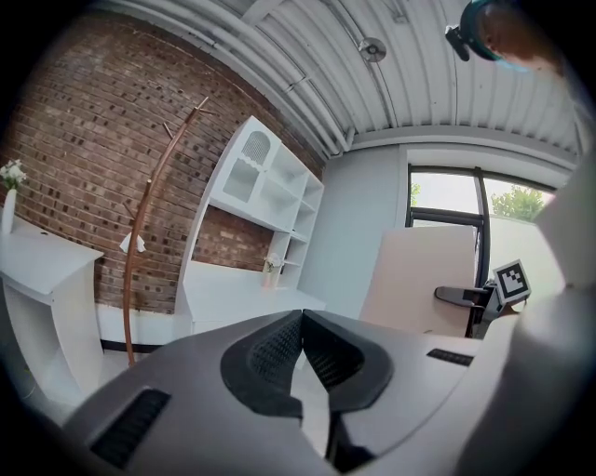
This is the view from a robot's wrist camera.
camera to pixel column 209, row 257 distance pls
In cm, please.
Approx. 101.1 cm
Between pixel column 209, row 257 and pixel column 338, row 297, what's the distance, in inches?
Approx. 49.0 in
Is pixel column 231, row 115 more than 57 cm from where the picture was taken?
Yep
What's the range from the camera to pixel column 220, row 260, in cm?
Approx. 108.3 cm
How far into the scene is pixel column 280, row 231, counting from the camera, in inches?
Approx. 48.8 in
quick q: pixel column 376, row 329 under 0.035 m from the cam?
Nope
